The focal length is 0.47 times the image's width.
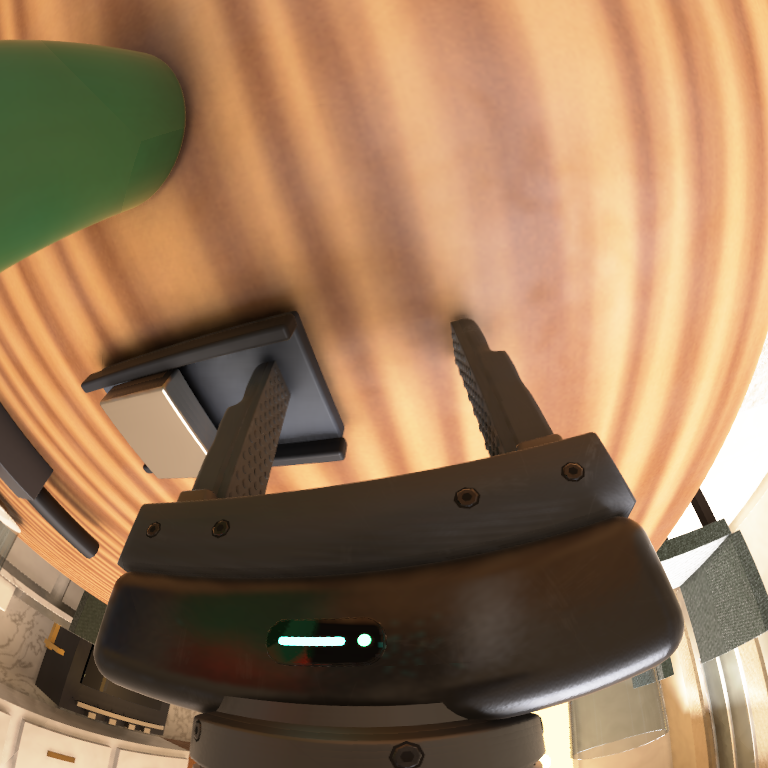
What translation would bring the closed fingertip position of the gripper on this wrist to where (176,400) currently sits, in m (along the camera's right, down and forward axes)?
(-0.085, 0.018, -0.011)

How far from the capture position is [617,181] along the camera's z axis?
0.104 m

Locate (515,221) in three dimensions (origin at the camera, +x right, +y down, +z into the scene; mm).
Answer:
(50, -61, 120)

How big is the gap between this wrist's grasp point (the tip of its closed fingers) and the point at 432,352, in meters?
0.030

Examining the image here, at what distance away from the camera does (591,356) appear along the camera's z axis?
152 mm

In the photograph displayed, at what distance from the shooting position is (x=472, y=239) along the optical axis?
126mm

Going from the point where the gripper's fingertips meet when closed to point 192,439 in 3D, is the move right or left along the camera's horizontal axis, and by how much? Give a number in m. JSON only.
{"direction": "left", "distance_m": 0.083}

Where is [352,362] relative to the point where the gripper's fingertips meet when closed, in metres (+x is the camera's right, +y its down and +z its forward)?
(-0.006, 0.001, 0.009)

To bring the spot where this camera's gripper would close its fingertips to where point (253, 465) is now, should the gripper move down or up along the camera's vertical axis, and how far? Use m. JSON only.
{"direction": "down", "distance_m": 0.037}

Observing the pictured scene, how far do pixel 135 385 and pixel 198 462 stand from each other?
0.050 meters

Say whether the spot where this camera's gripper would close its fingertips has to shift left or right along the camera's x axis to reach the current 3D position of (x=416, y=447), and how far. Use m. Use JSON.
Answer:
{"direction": "right", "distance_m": 0.026}

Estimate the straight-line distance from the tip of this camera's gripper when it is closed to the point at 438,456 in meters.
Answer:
0.078

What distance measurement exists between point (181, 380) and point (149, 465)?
0.219ft

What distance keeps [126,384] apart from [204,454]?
0.056 m

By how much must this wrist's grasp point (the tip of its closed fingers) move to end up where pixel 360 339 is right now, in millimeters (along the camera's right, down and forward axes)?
(-2, -9, 2)

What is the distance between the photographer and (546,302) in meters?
0.139

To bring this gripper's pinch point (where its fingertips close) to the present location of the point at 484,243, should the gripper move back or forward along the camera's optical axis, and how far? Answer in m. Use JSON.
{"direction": "back", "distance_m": 0.028}

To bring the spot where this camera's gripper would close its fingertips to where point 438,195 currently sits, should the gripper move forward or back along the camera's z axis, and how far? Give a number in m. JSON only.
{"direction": "back", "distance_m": 0.037}

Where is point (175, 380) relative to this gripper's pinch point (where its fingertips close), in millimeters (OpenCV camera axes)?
(-86, 9, -10)

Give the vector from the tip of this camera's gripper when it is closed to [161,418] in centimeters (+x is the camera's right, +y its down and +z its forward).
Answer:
(-9.7, 2.7, -0.8)
